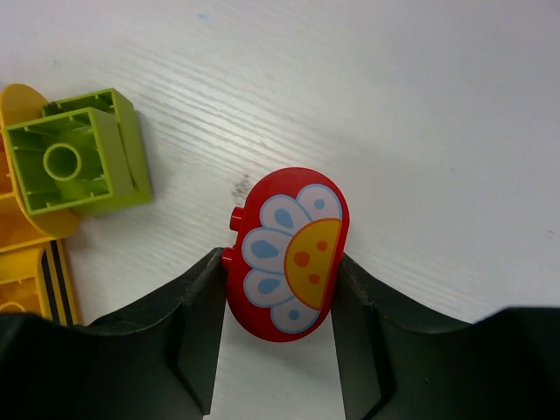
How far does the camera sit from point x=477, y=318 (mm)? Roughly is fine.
It's about 154 mm away.

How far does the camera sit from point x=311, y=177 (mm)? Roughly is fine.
It's about 125 mm away.

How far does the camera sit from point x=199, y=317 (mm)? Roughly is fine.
It's about 97 mm away.

